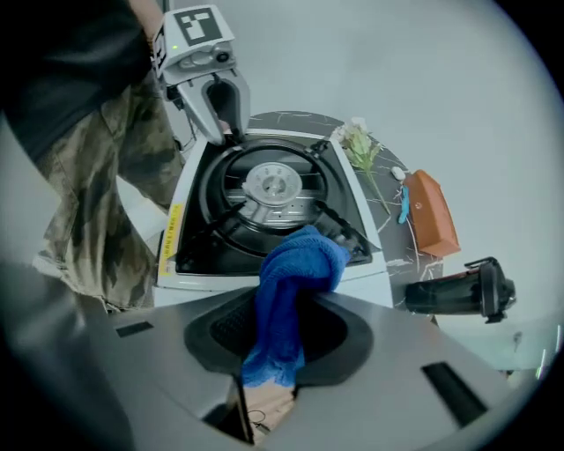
The estimated depth of the blue cloth near <295, 265> from the camera is 8.8 centimeters.
From the blue cloth near <295, 265> to the surface at <246, 278> it is 5.3 centimeters.
The camera is separated from the surface at <217, 110> by 17.1 centimeters.
By my estimate, the surface at <214, 182> is 15.2 centimeters from the camera.
Between the surface at <389, 293> and the surface at <285, 184>, the distance is 18.8 centimeters.
The distance between the lens and the surface at <285, 184> is 16.7 centimeters.
Of the two, the surface at <358, 197> and the surface at <246, 278>, the one nearest the camera is the surface at <246, 278>.
